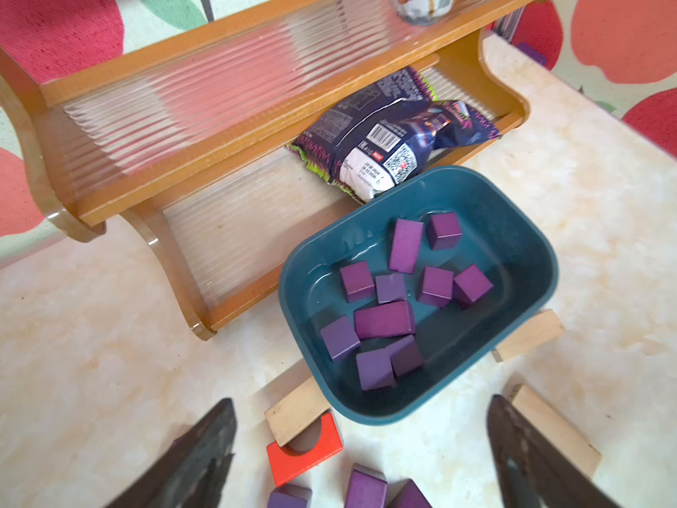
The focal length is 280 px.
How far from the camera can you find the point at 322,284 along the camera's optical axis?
1.047 ft

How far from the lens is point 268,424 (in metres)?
0.27

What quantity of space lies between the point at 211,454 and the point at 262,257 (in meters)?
0.27

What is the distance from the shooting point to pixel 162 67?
25.0cm

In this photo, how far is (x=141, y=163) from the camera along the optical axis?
0.657 ft

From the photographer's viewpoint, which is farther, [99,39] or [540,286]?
[99,39]

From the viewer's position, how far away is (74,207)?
0.608 feet

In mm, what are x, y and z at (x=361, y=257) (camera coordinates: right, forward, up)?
(27, 329, -4)

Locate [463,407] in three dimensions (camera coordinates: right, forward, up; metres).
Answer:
(0.120, 0.266, -0.137)

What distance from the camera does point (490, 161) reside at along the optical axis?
1.256 ft

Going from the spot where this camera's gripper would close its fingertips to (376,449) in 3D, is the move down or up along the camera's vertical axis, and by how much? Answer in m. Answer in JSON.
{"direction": "down", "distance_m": 0.117}

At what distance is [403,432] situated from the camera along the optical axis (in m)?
0.26

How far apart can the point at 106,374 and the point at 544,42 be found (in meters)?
0.81

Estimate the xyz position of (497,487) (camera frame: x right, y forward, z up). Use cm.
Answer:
(13.8, 24.0, -18.9)

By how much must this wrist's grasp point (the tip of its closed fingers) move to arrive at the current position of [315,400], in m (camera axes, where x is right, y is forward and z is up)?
(-0.026, 0.156, -0.070)

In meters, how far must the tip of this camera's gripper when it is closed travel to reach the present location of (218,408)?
0.04

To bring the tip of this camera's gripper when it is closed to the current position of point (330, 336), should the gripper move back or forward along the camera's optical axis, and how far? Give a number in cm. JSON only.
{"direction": "forward", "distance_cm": 17.4}

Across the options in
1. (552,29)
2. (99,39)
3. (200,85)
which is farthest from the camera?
(552,29)

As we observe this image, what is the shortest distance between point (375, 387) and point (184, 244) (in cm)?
27.2

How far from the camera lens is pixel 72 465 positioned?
27.2cm

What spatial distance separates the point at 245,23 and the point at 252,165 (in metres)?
0.16

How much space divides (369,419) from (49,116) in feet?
1.04

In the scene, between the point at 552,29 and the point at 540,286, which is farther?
the point at 552,29

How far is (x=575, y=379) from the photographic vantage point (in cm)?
26.7

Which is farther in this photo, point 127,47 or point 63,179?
point 127,47

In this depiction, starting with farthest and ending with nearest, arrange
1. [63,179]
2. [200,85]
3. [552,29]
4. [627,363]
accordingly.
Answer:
[552,29], [627,363], [200,85], [63,179]

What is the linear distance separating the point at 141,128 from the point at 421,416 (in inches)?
12.74
